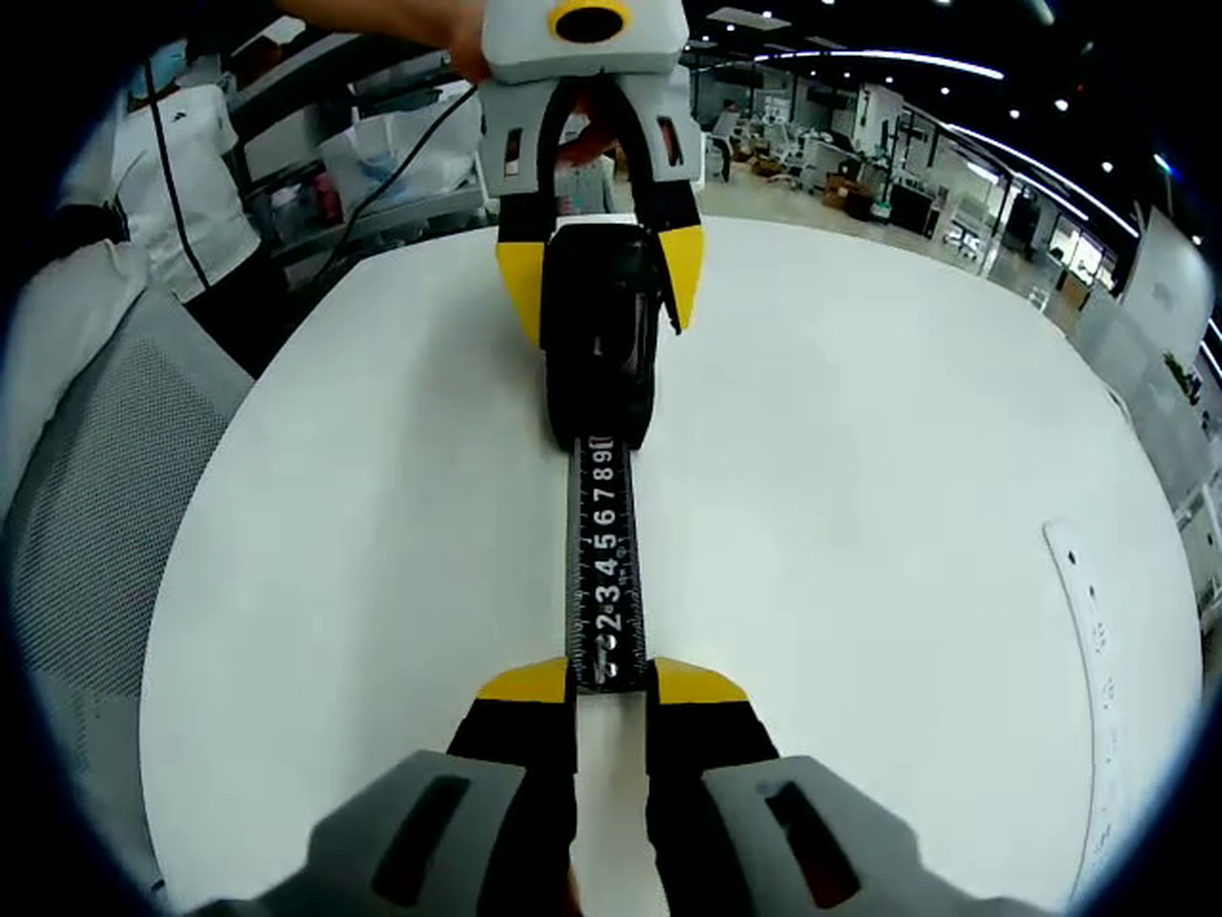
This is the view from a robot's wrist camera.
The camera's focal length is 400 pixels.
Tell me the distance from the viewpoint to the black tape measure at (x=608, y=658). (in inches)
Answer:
4.4
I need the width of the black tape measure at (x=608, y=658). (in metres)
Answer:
0.023
